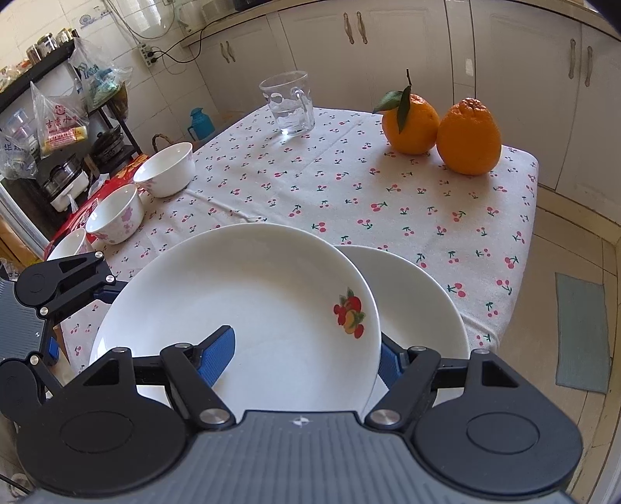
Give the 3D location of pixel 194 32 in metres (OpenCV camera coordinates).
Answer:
(-0.630, -1.390, 1.209)

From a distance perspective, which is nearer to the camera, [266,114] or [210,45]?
[266,114]

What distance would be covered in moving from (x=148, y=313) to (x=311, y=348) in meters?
0.105

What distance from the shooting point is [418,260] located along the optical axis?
24.2 centimetres

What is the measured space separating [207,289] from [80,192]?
137.3 centimetres

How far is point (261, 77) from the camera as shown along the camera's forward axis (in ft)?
4.338

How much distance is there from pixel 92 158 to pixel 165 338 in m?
1.585

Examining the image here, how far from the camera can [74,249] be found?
37.1cm

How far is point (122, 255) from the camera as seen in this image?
0.369 metres

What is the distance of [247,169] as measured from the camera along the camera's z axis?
41.1cm

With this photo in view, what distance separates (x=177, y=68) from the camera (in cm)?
140.9

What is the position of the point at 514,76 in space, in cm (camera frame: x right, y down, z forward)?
(68.7, -61.1, 58.0)

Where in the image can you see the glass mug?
[289,103]

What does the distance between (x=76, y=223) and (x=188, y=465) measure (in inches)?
31.88

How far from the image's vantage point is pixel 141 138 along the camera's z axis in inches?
58.47

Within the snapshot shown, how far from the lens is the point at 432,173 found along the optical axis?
0.308 m

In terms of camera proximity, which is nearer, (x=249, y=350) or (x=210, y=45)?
(x=249, y=350)

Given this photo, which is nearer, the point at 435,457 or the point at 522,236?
the point at 435,457
